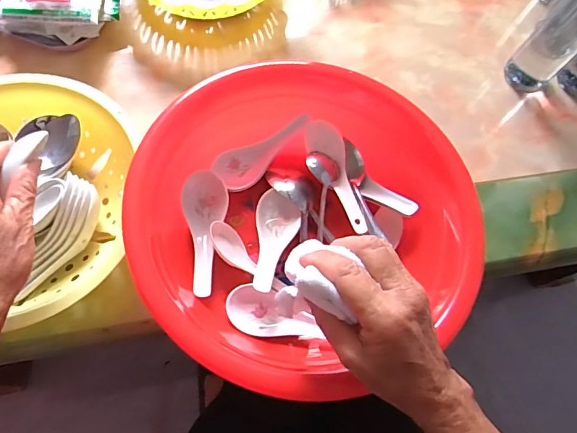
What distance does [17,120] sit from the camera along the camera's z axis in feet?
1.40

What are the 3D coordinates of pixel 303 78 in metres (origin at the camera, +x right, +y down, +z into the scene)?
(0.014, -0.141, 0.444)

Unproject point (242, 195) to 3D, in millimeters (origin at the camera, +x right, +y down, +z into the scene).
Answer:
(-52, -23, 472)

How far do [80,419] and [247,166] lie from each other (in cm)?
63.8

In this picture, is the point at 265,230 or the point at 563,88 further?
the point at 563,88

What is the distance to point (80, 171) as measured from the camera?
17.93 inches

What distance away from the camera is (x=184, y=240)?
0.43 meters

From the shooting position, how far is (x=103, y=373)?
32.77 inches

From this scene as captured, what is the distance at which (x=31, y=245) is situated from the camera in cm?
29.4

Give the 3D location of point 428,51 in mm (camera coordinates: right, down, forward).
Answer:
(183, -219, 591)

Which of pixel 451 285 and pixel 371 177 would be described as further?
pixel 371 177

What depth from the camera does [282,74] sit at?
1.432ft

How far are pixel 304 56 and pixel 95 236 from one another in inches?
13.64

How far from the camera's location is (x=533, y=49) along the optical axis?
1.871ft

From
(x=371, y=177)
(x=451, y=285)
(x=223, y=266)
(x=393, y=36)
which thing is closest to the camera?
(x=451, y=285)

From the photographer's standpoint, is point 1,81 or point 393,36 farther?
point 393,36

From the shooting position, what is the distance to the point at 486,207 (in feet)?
1.70

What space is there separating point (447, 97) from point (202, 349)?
434 millimetres

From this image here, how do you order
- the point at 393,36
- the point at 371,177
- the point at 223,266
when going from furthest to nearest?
the point at 393,36, the point at 371,177, the point at 223,266

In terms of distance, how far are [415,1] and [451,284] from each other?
0.43 meters

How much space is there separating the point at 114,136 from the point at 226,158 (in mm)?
121

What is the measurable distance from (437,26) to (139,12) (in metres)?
0.40

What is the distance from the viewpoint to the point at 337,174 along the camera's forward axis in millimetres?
468
